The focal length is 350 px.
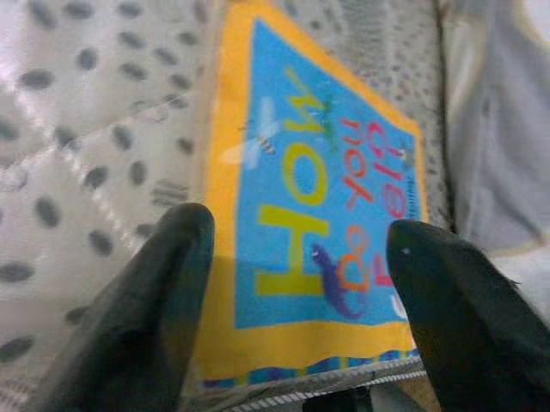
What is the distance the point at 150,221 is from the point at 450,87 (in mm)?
283

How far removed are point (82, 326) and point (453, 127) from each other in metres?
0.300

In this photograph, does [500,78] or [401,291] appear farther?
[500,78]

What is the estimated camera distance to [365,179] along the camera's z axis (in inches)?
7.34

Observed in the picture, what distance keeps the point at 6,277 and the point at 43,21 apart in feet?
0.228

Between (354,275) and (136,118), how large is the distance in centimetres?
11.3

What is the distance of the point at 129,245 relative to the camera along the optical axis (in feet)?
0.317

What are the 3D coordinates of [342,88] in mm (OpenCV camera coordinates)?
(33, -61, 183)

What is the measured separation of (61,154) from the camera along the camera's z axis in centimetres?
9.3

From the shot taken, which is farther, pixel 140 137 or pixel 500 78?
pixel 500 78

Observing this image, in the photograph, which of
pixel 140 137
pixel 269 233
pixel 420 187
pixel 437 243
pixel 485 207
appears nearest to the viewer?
pixel 437 243

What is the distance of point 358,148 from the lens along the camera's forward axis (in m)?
0.187

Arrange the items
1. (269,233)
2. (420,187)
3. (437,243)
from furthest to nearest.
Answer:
(420,187), (269,233), (437,243)

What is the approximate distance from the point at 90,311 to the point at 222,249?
5.3cm

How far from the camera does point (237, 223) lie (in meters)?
0.122

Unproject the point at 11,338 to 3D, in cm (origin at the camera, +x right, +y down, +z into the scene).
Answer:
(-6.1, 3.1, 7.9)

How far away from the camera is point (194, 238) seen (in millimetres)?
89

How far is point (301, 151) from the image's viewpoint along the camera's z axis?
0.149 metres

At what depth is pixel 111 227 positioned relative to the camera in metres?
0.095

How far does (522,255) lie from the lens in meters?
0.252

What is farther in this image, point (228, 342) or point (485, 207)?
point (485, 207)

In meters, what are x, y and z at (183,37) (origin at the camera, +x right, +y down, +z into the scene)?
(-0.034, -0.059, 0.122)

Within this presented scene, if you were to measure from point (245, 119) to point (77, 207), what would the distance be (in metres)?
0.066
